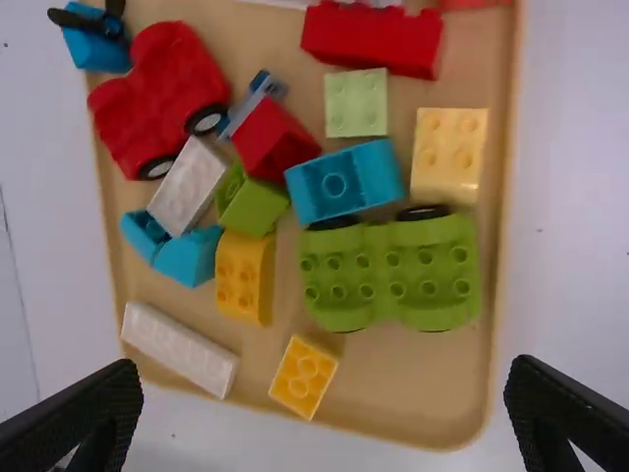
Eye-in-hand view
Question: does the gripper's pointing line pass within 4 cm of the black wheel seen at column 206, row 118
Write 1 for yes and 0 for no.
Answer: 0

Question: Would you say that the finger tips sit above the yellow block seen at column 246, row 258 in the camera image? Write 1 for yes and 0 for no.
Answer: 0

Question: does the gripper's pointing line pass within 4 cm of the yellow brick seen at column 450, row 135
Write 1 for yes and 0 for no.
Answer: 0

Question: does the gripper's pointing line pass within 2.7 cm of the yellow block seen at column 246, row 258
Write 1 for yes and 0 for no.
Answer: 0

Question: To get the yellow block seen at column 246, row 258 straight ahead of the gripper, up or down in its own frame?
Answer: Down

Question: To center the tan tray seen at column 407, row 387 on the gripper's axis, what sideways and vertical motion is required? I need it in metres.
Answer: 0.051 m to the right; 0.113 m down

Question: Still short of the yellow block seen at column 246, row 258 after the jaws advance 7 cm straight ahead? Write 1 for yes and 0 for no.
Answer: 1

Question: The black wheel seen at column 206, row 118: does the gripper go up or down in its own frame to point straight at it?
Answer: Up

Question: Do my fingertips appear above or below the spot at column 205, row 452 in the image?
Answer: Above

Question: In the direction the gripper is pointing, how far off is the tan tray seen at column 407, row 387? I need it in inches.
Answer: About 4.0 in

